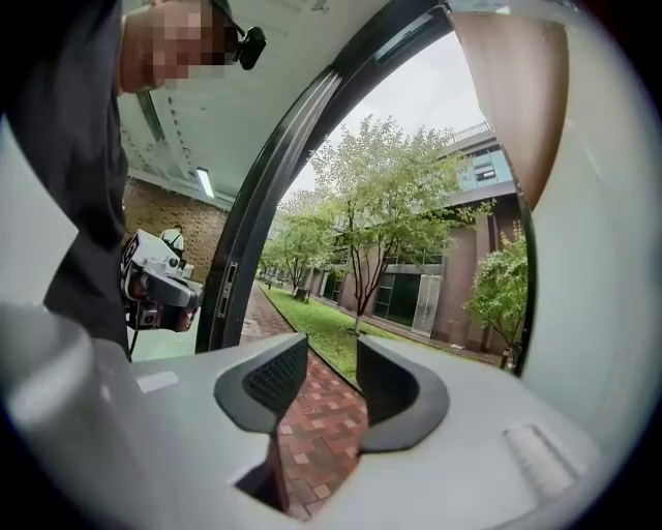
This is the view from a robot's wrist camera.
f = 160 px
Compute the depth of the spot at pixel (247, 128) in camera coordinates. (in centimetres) 145.2 centimetres
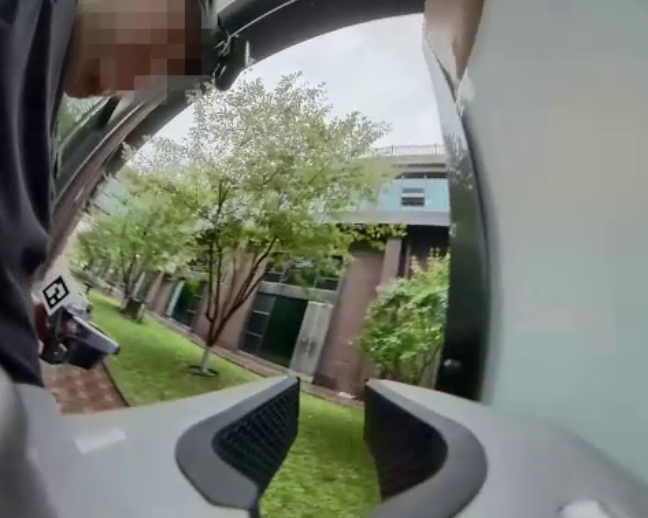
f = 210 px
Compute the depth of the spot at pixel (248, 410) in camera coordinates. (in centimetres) 6.0 centimetres
